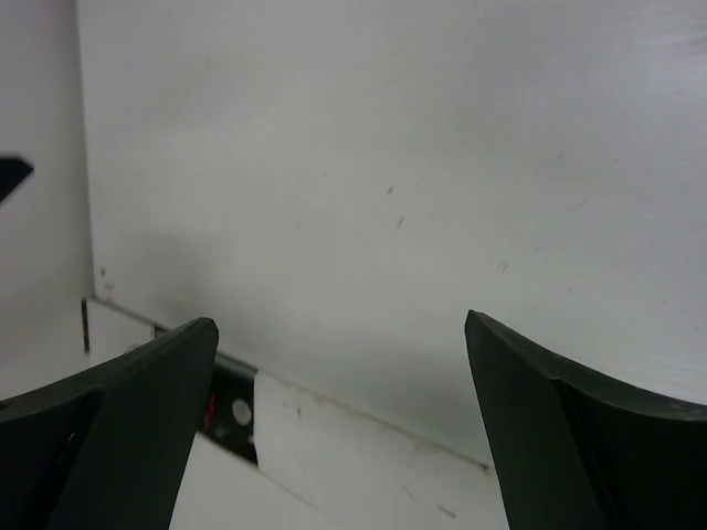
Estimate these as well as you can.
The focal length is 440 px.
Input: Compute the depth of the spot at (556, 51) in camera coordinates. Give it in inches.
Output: 10.7 inches
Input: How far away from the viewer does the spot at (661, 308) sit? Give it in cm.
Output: 26.0 centimeters
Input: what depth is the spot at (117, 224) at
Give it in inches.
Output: 24.0 inches
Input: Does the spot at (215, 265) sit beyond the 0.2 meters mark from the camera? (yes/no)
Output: Yes
